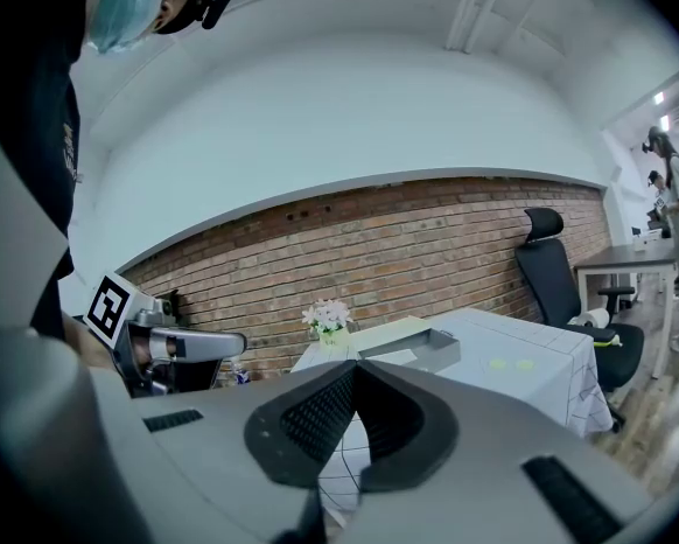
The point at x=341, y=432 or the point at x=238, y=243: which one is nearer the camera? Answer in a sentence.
The nearer one is the point at x=341, y=432.

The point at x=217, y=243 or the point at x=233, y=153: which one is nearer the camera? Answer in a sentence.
The nearer one is the point at x=233, y=153.

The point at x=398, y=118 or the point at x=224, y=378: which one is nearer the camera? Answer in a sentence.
The nearer one is the point at x=398, y=118.

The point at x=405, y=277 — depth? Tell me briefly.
Somewhere near 80.7 centimeters.

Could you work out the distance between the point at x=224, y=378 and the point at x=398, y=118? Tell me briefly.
Roughly 176.2 centimeters in a straight line.

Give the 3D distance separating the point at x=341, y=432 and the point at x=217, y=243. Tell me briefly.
About 112.6 centimeters, straight-line.

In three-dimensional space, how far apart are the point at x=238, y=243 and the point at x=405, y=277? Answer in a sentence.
It comes to 89.1 centimeters.

